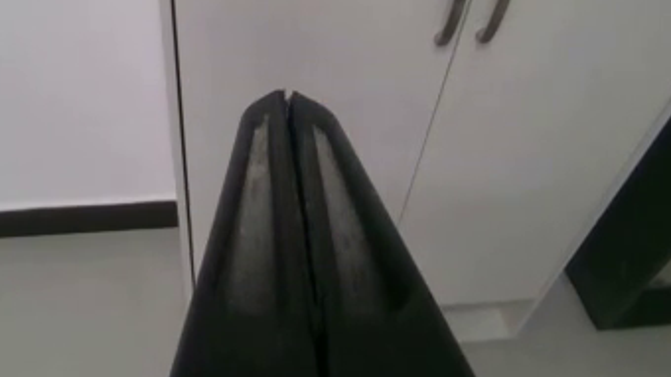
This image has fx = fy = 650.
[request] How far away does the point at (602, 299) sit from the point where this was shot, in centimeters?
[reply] It's about 118.3 centimeters away.
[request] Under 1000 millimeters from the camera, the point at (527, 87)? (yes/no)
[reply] yes
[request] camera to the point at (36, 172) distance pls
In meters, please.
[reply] 1.043 meters, roughly.
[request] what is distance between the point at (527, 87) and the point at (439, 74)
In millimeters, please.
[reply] Around 104 millimeters.
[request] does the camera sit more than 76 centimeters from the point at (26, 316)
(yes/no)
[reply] yes
